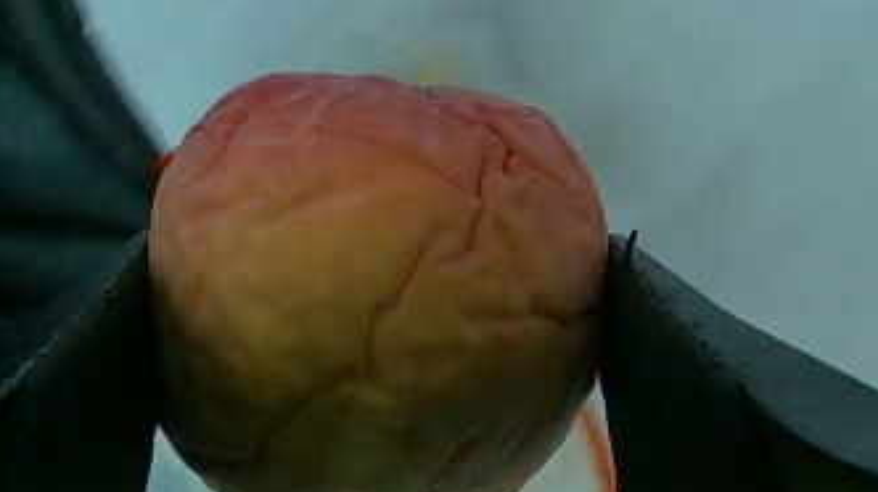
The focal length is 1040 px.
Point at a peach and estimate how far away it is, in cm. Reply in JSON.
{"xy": [379, 249], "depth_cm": 11.0}
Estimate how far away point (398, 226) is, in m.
0.111
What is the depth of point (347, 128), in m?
0.116
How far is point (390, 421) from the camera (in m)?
0.114
